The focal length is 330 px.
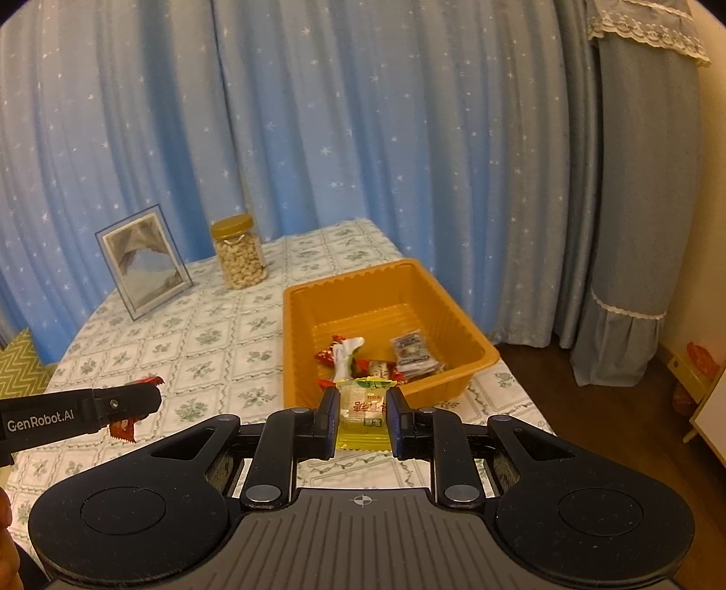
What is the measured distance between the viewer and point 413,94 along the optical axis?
0.869m

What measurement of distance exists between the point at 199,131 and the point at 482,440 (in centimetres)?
94.5

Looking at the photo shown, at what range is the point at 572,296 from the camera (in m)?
1.234

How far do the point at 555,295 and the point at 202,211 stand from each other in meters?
1.367

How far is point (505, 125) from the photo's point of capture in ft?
3.155

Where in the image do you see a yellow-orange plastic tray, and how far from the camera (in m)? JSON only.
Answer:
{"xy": [386, 291], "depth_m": 0.534}

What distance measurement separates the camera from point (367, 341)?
0.482 m

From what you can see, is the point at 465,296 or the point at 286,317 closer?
the point at 286,317

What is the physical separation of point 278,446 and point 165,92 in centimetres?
107.1

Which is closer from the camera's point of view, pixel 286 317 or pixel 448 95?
pixel 286 317

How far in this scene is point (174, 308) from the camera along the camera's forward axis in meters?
0.674

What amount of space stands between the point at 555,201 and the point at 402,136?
2.026 feet

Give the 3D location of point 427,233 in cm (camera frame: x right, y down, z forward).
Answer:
(22.7, -27.4, 113.1)

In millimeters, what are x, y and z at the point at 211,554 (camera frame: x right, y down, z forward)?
(-24, 38, 40)

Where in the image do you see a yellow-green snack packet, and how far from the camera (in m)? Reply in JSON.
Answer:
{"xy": [364, 409], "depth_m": 0.125}

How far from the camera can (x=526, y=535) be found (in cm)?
4.3

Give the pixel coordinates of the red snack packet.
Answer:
(123,427)

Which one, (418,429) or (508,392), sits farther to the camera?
(508,392)

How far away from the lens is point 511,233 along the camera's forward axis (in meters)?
1.220

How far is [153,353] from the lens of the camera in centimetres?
53.8
